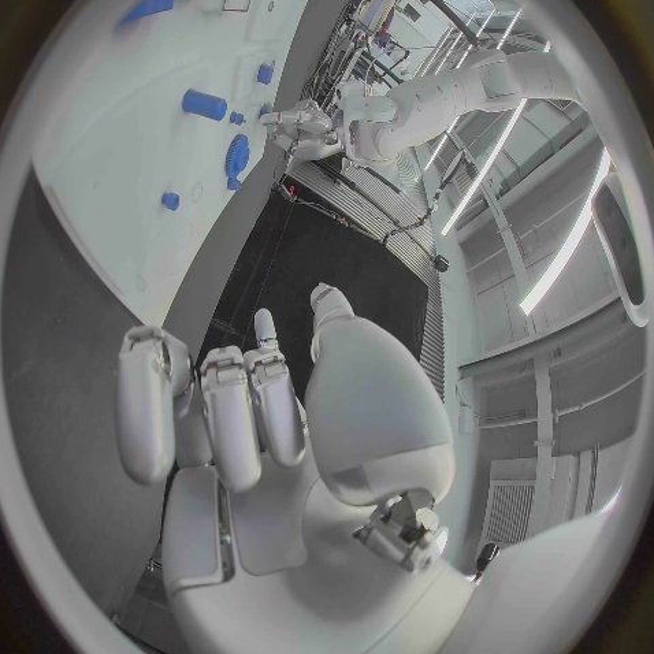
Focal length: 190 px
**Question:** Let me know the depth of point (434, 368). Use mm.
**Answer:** It's about 1512 millimetres away.

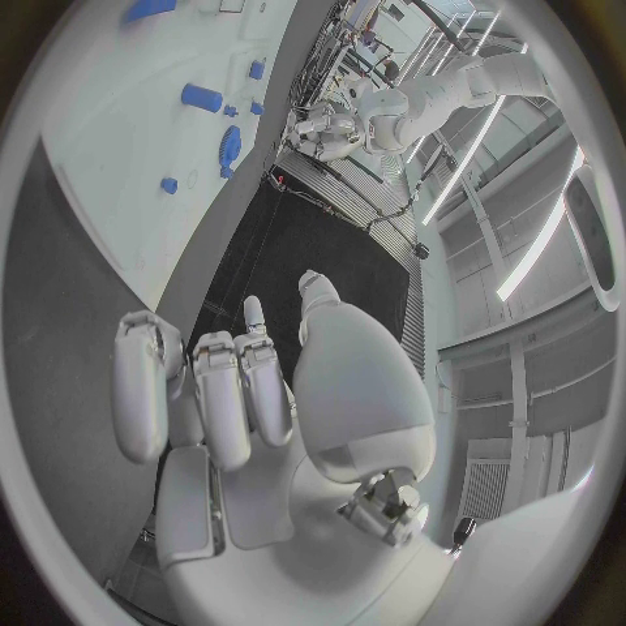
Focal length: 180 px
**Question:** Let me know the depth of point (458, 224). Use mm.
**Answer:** It's about 2365 millimetres away.

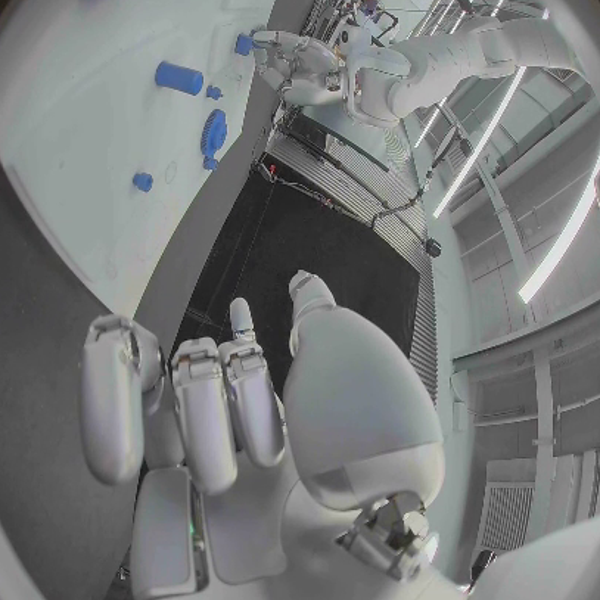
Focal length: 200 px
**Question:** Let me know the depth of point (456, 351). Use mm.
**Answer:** It's about 1819 millimetres away.

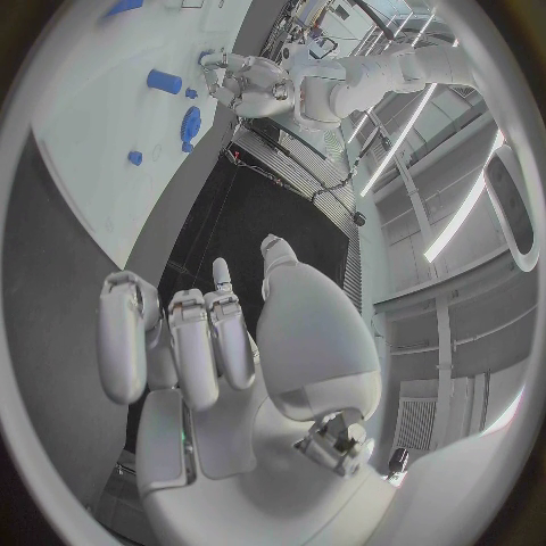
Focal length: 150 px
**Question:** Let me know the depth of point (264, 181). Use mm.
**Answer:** It's about 1139 millimetres away.

